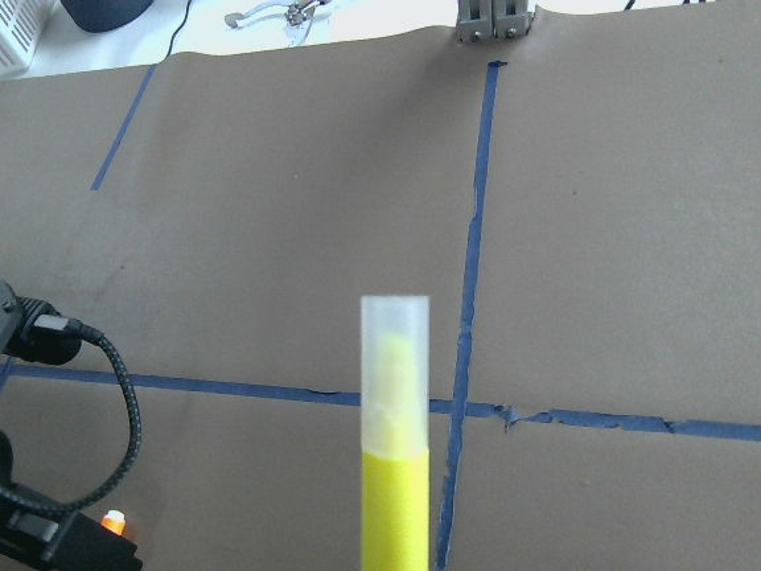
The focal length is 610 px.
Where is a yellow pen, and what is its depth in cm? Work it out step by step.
Pixel: (395, 323)
Edge pixels: (362, 465), (428, 465)
Apparent size = 428 - 362 = 66 px
Actual size ~ 1.5 cm
Depth = focal length * actual size / apparent size = 610 * 1.5 / 66 = 13.9 cm
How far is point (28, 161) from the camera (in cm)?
70.0
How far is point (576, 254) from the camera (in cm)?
45.2
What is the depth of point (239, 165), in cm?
59.9
